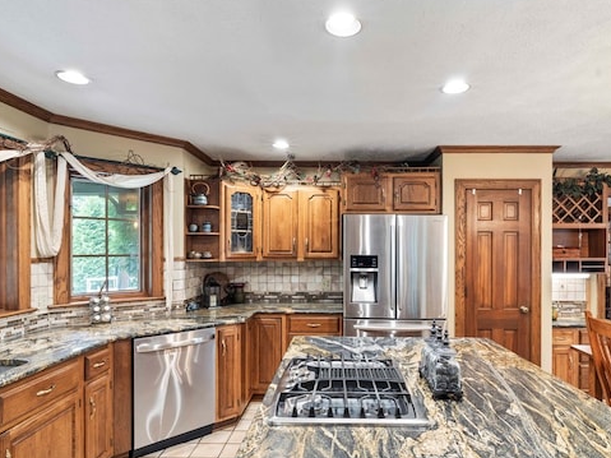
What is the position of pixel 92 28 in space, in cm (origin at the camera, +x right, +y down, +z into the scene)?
(-92, -87, 173)

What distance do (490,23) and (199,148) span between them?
293 centimetres

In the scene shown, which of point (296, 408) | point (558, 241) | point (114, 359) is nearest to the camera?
point (296, 408)

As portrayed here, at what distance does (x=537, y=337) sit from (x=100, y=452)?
3.59 meters

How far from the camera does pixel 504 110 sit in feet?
8.34

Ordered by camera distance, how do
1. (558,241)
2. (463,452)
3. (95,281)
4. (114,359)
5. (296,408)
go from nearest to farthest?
(463,452) < (296,408) < (114,359) < (95,281) < (558,241)

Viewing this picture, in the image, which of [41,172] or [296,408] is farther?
[41,172]

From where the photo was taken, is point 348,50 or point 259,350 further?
point 259,350

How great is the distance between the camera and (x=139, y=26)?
1697mm

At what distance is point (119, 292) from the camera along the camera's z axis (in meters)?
3.36

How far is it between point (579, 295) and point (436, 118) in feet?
9.53

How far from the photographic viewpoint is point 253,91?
93.3 inches

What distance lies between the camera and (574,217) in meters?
3.71

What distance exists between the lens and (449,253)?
350 centimetres

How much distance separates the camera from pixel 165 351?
2.87 m

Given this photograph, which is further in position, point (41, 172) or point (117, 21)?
point (41, 172)

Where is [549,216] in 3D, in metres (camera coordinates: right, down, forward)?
(2.30, -0.12, 3.42)

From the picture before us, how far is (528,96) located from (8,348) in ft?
11.2

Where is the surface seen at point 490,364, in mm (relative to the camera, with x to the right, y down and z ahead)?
(918, 668, 1812)

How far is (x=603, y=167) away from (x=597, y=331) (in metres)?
2.90

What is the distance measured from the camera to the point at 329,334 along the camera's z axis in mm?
3677

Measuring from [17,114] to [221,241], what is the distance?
1.79 metres

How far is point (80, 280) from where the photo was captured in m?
3.14
